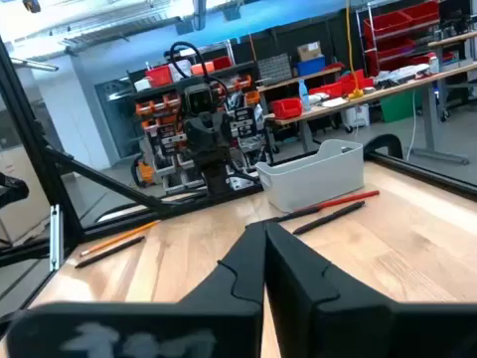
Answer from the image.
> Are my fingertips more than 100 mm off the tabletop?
yep
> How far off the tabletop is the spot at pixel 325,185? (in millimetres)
It's 29 mm up.
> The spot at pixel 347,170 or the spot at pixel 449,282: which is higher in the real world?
It's the spot at pixel 347,170.
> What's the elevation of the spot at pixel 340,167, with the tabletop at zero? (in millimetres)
Its height is 53 mm.
